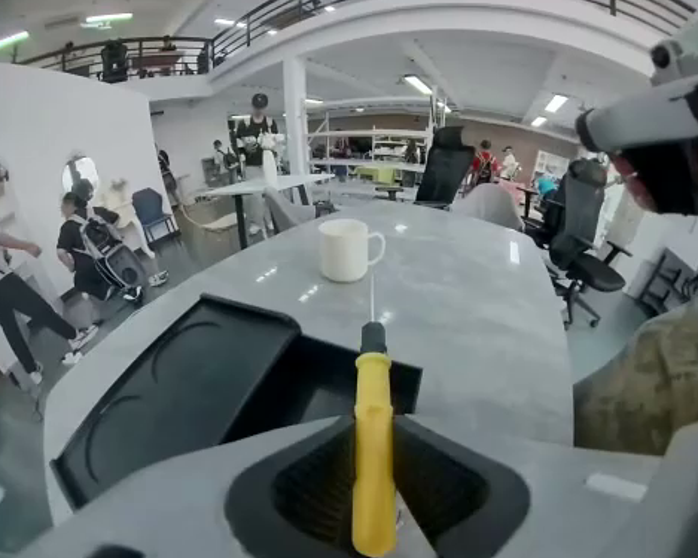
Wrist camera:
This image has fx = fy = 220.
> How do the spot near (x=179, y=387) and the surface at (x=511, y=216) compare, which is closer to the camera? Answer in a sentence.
The spot near (x=179, y=387) is in front.
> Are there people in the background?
Yes, there are several people in the background.
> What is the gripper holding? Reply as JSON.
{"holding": "yellow-handled screwdriver"}
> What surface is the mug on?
A glossy light grey table
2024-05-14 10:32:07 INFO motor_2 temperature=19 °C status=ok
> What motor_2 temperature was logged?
The logged motor_2 temperature was 19 °C.
